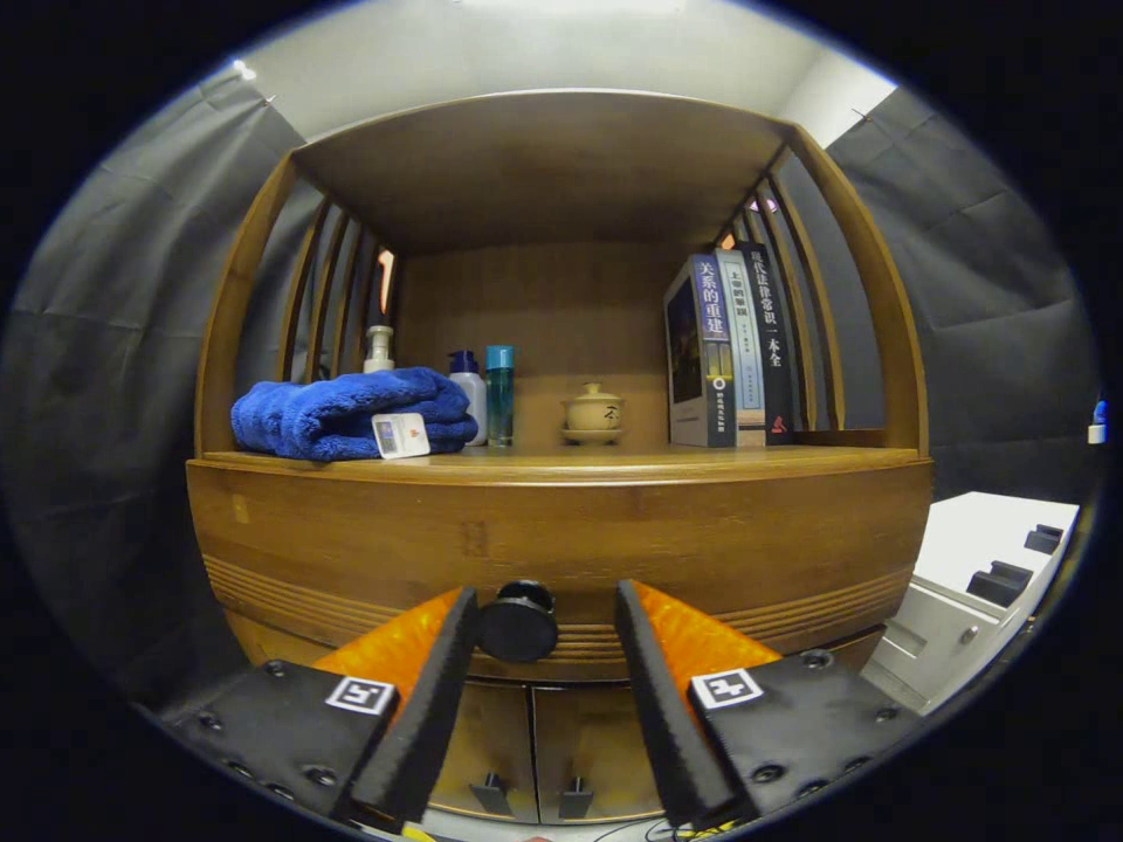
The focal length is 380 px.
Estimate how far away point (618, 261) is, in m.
0.539
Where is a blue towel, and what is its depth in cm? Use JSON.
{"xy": [300, 422], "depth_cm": 18.8}
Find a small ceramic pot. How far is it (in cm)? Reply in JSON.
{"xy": [597, 407], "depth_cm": 45.8}
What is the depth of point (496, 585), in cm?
18.3
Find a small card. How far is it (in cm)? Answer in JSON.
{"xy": [399, 428], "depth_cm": 26.1}
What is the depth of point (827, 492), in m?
0.169
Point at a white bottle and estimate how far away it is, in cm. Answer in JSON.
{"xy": [461, 358], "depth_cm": 48.6}
